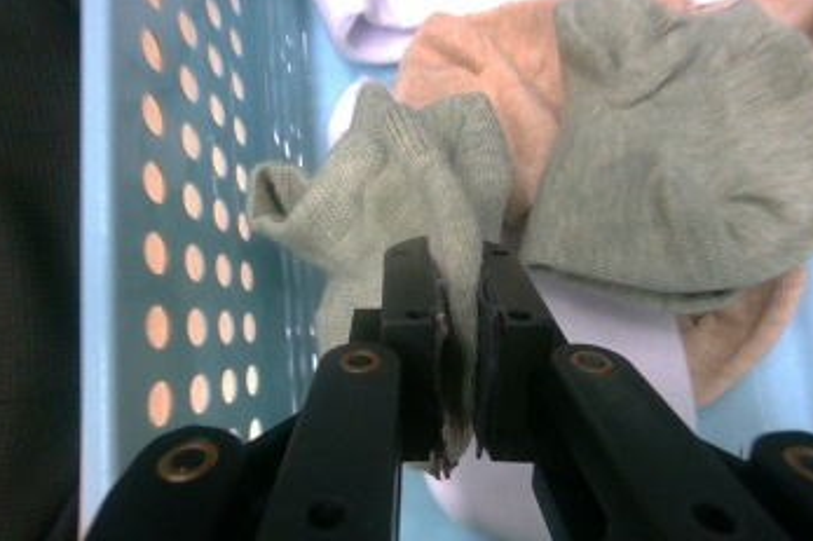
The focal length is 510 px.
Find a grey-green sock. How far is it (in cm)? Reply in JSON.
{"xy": [689, 200], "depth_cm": 12.3}
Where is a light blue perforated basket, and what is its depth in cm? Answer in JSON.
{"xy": [219, 76], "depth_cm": 14.4}
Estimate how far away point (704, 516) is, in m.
0.048
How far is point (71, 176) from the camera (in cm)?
19.9
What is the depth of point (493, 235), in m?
0.111
